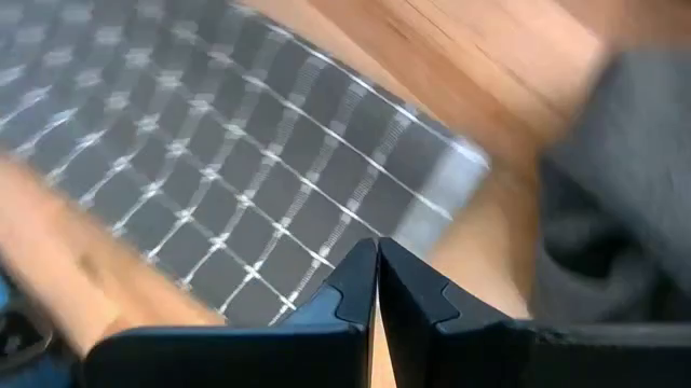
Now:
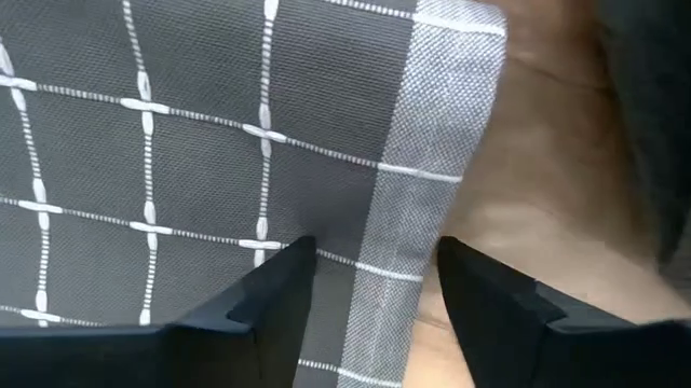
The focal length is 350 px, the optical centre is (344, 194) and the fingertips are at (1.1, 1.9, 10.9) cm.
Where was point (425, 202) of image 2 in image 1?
[431, 220]
